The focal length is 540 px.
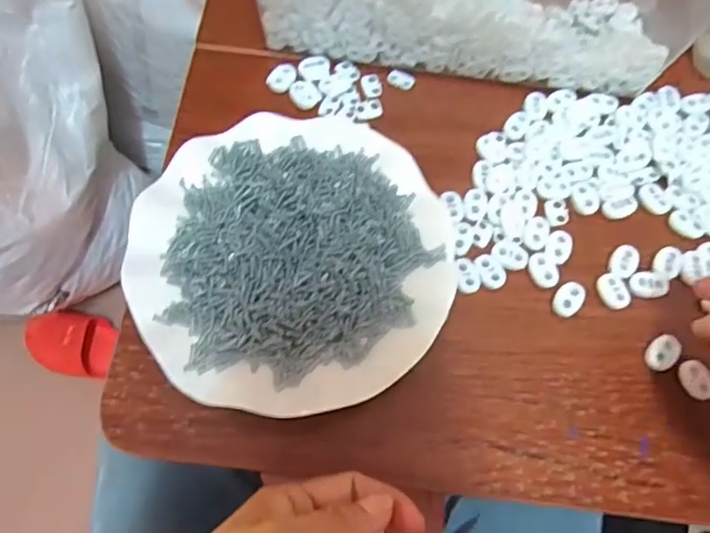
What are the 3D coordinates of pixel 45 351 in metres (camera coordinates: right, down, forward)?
(-0.481, 0.132, 0.803)

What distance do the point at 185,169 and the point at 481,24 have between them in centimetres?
20.9

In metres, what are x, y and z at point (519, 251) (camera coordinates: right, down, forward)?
(0.102, -0.009, 0.344)

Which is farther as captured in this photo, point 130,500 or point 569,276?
point 130,500

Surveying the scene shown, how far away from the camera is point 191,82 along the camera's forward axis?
15.57 inches

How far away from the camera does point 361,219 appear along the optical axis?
12.92 inches

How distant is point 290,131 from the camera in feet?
1.162

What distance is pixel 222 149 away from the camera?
1.111ft

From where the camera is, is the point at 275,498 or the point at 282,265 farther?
the point at 282,265

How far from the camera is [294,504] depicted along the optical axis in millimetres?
248

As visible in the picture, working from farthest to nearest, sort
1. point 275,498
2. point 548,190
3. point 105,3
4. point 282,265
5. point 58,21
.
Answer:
point 105,3 → point 58,21 → point 548,190 → point 282,265 → point 275,498

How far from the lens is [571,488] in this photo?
29.4cm

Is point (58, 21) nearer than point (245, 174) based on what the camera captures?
No

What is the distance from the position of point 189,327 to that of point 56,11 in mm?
523

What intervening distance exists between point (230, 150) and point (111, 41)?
534mm

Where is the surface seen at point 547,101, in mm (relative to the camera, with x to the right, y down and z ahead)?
(134, -115, 396)

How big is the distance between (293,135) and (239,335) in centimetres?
13.9

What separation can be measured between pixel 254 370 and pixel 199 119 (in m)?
0.196

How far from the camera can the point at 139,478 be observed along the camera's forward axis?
1.262 ft

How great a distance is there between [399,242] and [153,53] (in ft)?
1.908

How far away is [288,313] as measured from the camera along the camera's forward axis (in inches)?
12.00

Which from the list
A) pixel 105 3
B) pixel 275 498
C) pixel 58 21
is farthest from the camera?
pixel 105 3

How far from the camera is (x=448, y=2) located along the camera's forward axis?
1.208ft
